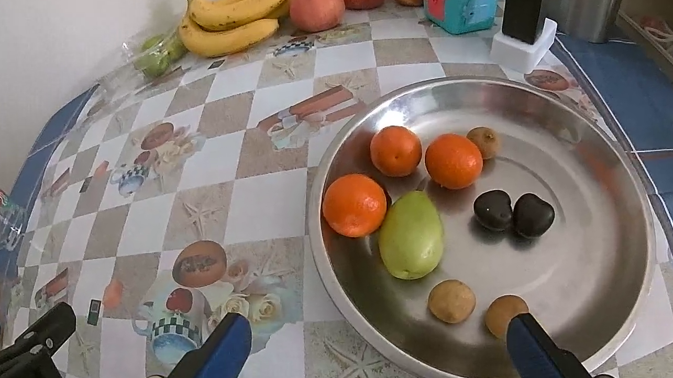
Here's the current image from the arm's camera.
Would the mandarins go between two walls 2 centimetres apart?
Answer:
no
8 centimetres of clearance, enough for the pear?
Answer:
yes
How far back from the lens is the longans?
Answer:
17.1 centimetres
Looking at this picture, how long is the pear?
Answer:
5.3 centimetres
Estimate depth: the steel bowl.
Answer:
21.1 centimetres
